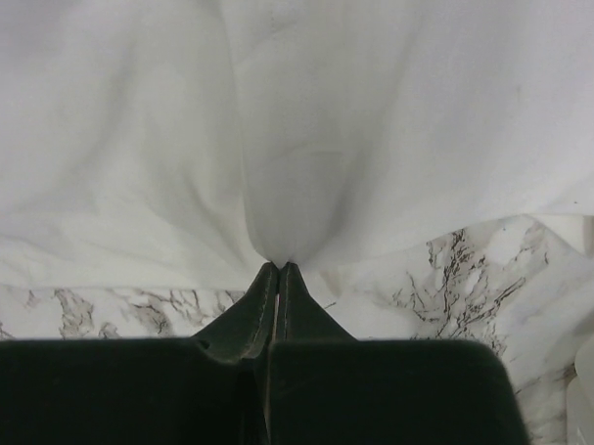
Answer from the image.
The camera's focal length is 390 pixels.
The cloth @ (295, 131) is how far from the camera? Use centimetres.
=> Somewhere near 15.0 centimetres.
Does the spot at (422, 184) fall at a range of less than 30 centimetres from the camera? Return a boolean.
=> True
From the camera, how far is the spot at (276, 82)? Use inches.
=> Maybe 5.5 inches.
